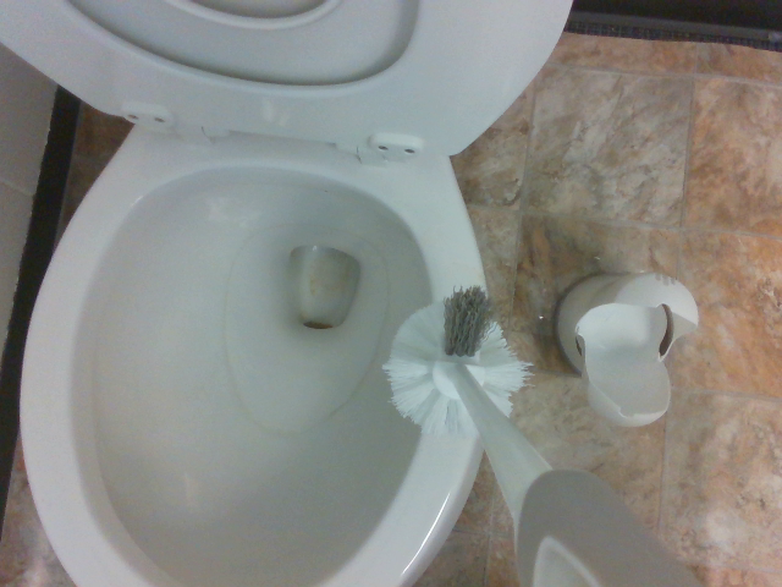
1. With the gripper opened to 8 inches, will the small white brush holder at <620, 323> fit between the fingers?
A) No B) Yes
B) Yes
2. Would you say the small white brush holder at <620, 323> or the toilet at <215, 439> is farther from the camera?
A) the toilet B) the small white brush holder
B) the small white brush holder
